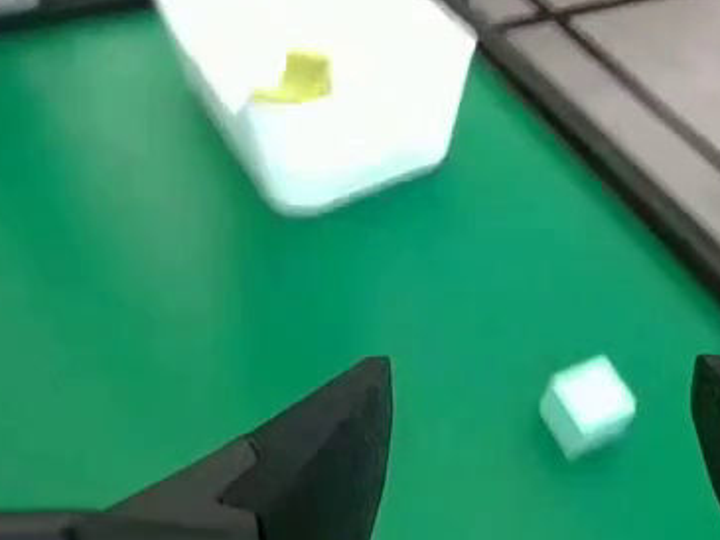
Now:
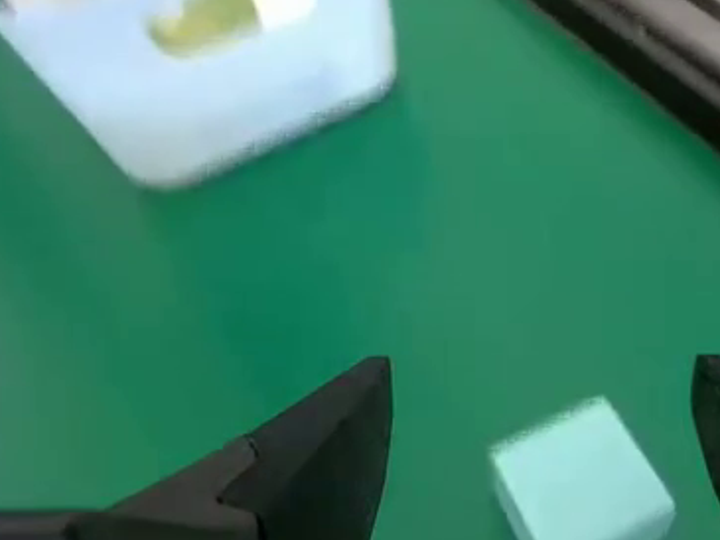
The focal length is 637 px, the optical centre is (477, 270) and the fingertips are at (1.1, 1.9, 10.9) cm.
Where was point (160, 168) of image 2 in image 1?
[305, 204]
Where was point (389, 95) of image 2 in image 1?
[439, 162]
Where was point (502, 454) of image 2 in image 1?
[556, 377]
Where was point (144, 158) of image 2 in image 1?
[298, 197]
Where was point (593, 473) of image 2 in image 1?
[599, 389]
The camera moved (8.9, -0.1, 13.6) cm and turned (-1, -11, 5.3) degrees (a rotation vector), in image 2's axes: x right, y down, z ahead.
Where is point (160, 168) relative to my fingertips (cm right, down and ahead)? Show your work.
In image 1: (305, 204)
Lens distortion: small
With the camera's turn undone = (305, 204) rotated by (1, 11, -5.3) degrees = (425, 205)
Disparity in x = 425 - 160 = 265 px
Pixels from centre = 425 - 477 = -52 px
Depth = (focal length * move right - pixels from centre * move ahead) / disparity = (637 * 8.9 - (-52) * 13.6) / 265 = (5669.3 - (-707.2)) / 265 = 6376.5 / 265 = 24.1 cm
Right of the camera = (x - centre x) * depth / focal length = (160 - 477) * 24.1 / 637 = -12.0 cm
Down from the camera = (y - centre y) * depth / focal length = (168 - 270) * 24.1 / 637 = -3.9 cm
Offset = (right, down, depth) - fingertips = (-12.0, -3.9, 24.1) - (1.1, 1.9, 10.9) = (-13.1, -5.8, 13.2) cm
Would closing now pinch that exact spot? no
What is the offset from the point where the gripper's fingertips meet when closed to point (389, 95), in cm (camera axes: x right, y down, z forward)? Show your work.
In image 1: (439, 162)
Lens distortion: small
With the camera's turn undone = (439, 162) rotated by (1, 11, -5.3) degrees = (551, 148)
Disparity in x = 551 - 389 = 162 px
Pixels from centre = 551 - 477 = 74 px
Depth = (focal length * move right - pixels from centre * move ahead) / disparity = (637 * 8.9 - 74 * 13.6) / 162 = (5669.3 - 1006.4) / 162 = 4662.9 / 162 = 28.8 cm
Right of the camera = (x - centre x) * depth / focal length = (389 - 477) * 28.8 / 637 = -4.0 cm
Down from the camera = (y - centre y) * depth / focal length = (95 - 270) * 28.8 / 637 = -7.9 cm
Offset = (right, down, depth) - fingertips = (-4.0, -7.9, 28.8) - (1.1, 1.9, 10.9) = (-5.1, -9.8, 17.9) cm
Would closing now pinch that exact spot? no
